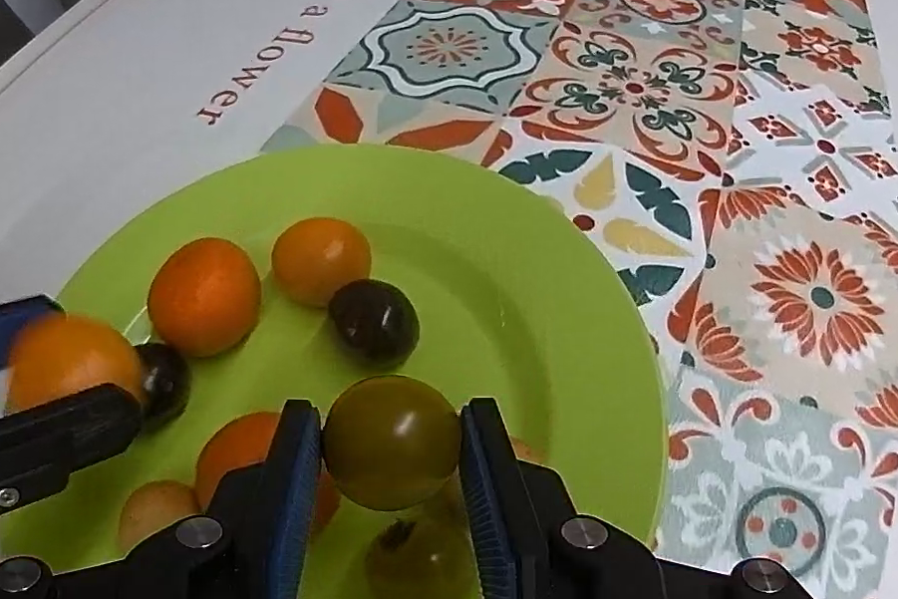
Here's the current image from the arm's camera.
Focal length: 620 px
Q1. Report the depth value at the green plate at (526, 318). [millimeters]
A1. 192 mm.

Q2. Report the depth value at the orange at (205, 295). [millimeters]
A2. 190 mm.

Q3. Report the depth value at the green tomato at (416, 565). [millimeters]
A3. 136 mm.

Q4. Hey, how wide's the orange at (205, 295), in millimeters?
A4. About 37 mm.

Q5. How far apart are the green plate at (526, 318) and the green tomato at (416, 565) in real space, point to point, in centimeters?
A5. roughly 8.7 cm

